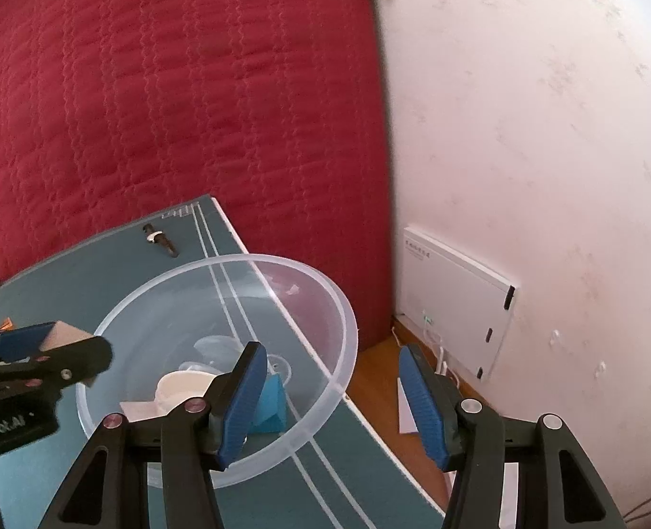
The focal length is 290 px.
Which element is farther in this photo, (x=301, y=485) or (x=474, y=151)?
(x=474, y=151)

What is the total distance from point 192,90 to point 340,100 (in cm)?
36.6

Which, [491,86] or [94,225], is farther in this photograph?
[94,225]

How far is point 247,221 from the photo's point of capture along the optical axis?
0.696 metres

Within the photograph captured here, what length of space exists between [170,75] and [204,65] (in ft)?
0.255

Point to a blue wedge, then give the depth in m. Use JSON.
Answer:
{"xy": [272, 406], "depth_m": 0.155}

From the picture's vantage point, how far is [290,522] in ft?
0.369

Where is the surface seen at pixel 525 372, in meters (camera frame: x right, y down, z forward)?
(0.507, 0.271, 0.583)

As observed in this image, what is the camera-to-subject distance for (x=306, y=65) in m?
0.594

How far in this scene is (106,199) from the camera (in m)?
0.516

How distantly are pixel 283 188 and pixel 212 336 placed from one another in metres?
0.529

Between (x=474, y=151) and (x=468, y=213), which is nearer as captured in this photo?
(x=474, y=151)

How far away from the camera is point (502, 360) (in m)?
0.656

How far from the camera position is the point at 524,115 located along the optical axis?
418 mm

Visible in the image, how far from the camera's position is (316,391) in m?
0.189

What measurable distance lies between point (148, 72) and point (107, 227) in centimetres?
35.9

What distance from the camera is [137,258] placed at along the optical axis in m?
0.393

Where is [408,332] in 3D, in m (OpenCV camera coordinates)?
(0.304, 0.251, 1.037)
